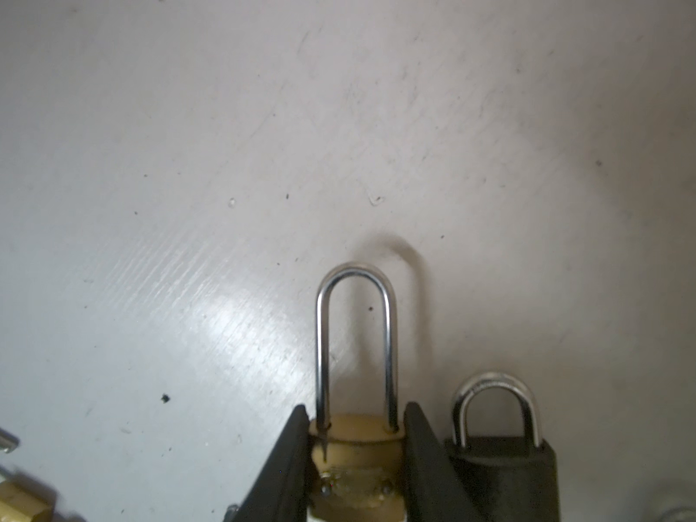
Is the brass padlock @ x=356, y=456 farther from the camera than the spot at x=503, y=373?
No.
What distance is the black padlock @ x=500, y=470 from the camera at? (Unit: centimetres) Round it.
Somewhere near 9 cm.
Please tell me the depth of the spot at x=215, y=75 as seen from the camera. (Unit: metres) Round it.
The spot at x=215, y=75 sits about 0.11 m away.
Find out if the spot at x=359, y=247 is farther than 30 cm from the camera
No.
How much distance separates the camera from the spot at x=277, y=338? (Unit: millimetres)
Estimated at 109 mm.
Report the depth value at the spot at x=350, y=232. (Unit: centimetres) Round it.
10 cm from the camera.
